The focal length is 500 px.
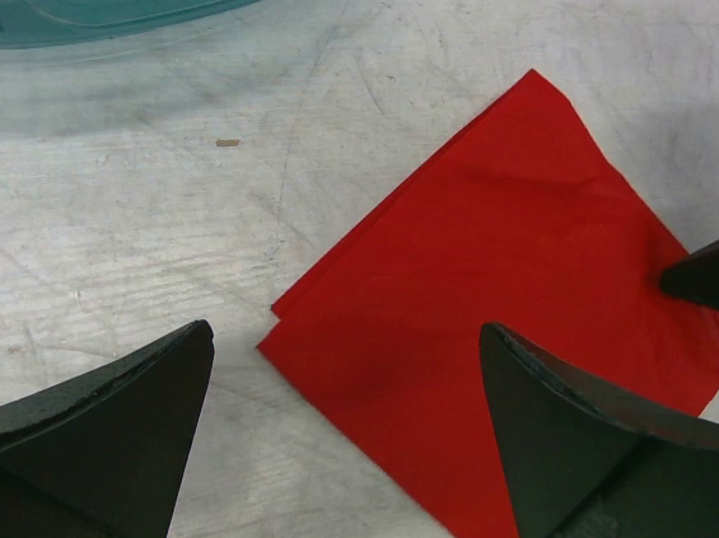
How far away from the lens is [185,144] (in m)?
0.23

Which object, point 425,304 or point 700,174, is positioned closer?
point 425,304

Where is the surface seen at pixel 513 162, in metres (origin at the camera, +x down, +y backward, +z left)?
(-0.058, -0.273, -0.084)

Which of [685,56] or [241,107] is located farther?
[685,56]

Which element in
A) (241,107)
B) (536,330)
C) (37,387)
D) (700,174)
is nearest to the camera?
(37,387)

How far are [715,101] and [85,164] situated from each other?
14.80 inches

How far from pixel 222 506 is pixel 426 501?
0.314 ft

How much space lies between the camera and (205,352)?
0.14 meters

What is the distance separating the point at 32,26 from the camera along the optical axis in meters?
0.15

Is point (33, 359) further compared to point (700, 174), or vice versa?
point (700, 174)

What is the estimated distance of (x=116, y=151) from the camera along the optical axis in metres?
0.22

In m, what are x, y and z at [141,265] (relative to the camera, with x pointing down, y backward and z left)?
(-0.002, -0.216, 0.094)

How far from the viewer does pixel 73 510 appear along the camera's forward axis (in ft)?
0.26

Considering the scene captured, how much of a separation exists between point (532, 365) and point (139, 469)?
0.09 meters

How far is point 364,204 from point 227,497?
148 mm

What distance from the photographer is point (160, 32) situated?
0.23 m

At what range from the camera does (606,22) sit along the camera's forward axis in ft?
1.00

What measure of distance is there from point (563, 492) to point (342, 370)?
152 mm

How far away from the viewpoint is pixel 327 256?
0.786 ft

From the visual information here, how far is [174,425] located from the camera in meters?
0.12

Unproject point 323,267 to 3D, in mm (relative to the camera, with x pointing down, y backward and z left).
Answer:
(-1, -238, 17)

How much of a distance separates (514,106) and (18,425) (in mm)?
272

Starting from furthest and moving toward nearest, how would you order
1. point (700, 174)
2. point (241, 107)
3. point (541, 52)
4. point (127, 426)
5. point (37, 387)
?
point (700, 174) > point (541, 52) > point (241, 107) > point (37, 387) > point (127, 426)
